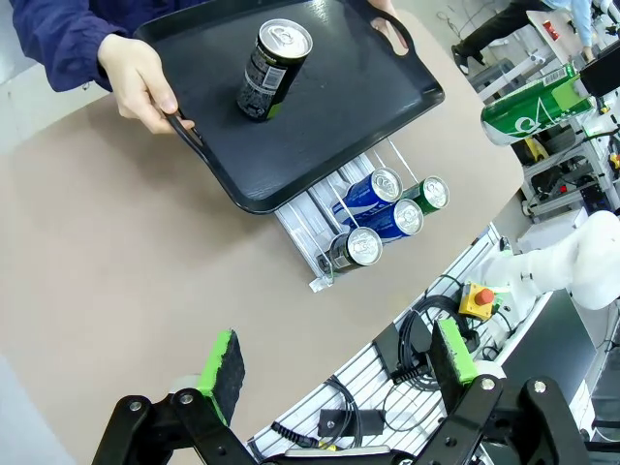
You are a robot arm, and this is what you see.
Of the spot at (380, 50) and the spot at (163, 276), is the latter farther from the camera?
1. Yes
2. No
2. No
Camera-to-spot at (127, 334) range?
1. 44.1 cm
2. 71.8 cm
1. 44.1 cm
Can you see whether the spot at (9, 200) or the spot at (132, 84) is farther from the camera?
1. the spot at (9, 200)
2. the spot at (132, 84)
1. the spot at (9, 200)
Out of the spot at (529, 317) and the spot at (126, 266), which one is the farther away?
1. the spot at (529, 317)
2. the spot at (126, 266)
1. the spot at (529, 317)
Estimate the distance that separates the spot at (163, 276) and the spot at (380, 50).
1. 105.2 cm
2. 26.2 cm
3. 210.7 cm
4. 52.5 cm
4. 52.5 cm
